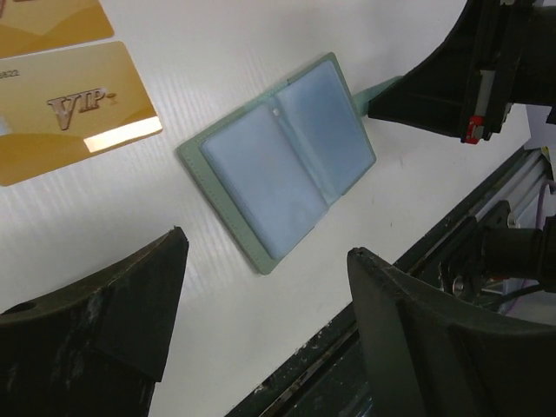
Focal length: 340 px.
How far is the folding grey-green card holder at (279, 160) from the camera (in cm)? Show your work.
True size ≈ 10.0 cm
Opposite edges: (254, 100), (325, 213)
Size in pixels = sqrt((325 - 254)^2 + (213 - 100)^2) = 133 px
Distance = focal length * true size / size in pixels = 340 * 10.0 / 133 = 25.6 cm
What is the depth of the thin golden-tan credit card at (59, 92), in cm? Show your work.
True size ≈ 5.4 cm
Opposite edges: (46, 53), (82, 159)
Size in pixels = sqrt((82 - 46)^2 + (159 - 53)^2) = 112 px
Distance = focal length * true size / size in pixels = 340 * 5.4 / 112 = 16.4 cm
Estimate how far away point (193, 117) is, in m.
0.213
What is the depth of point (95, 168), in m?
0.180
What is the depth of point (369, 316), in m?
0.114
